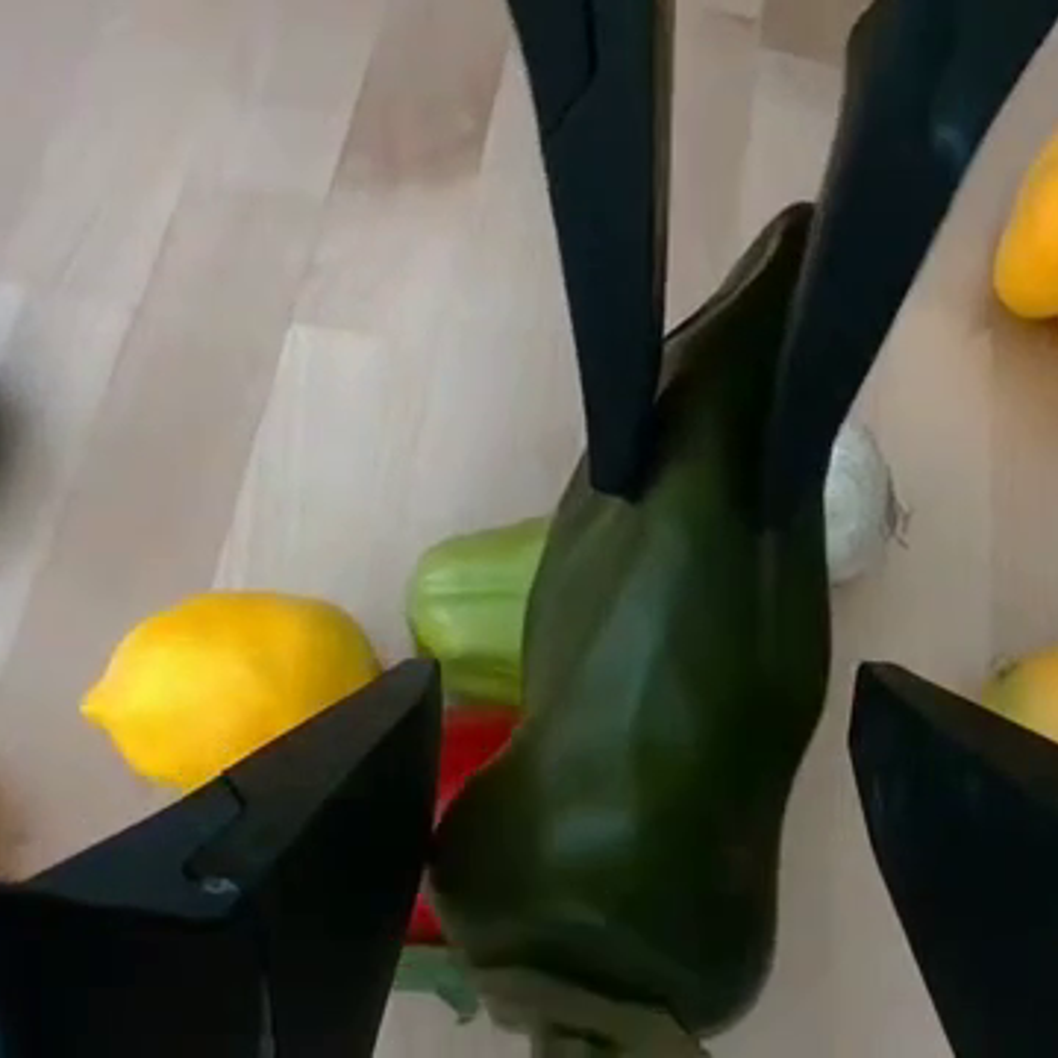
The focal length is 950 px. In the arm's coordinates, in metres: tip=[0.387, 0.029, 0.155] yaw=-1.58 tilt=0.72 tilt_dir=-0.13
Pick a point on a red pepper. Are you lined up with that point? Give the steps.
Red pepper: pixel (477, 724)
Going straight down, the gripper lands at: (654, 703)
Offset right in the picture ≈ -0.020 m
Offset up in the picture ≈ 0.019 m (measured parallel to the ground, though from here the point appears below the landing spot)
Picture right, in the arm's axes = (cos(yaw), sin(yaw)) = (cos(-1.58), sin(-1.58)) = (-0.009, -1.000)
Picture up, in the arm's axes = (-sin(yaw), cos(yaw)) = (1.000, -0.009)
Move = offset right × picture right + offset up × picture up = -0.020 × (-0.009, -1.000) + 0.019 × (1.000, -0.009) = (0.019, 0.020) m
Goal = tip + move = (0.387, 0.029) + (0.019, 0.020) = (0.406, 0.049) m
Distance to move = √(0.019² + 0.020²) = 0.028 m
Lined up (within 0.02 m)? 0.028 ≥ 0.02, so no
